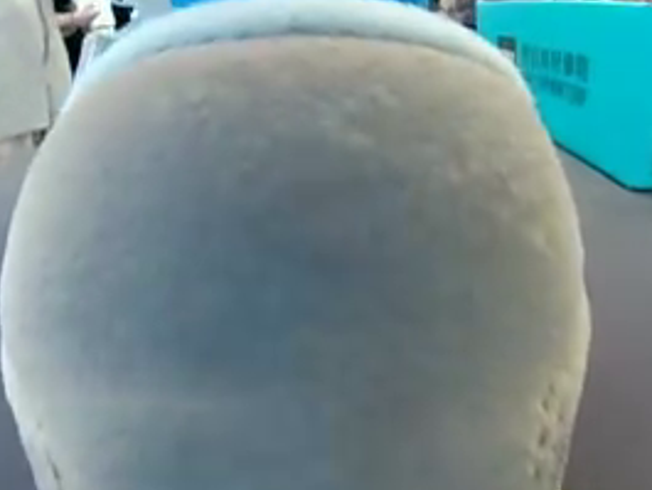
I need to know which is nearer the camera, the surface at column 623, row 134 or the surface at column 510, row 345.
the surface at column 510, row 345
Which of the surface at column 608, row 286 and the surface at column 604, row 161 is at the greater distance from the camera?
the surface at column 604, row 161
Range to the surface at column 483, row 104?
0.048 m
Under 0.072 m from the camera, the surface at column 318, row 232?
yes
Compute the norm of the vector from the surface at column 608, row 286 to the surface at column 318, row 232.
0.227 m
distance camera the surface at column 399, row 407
0.046 m
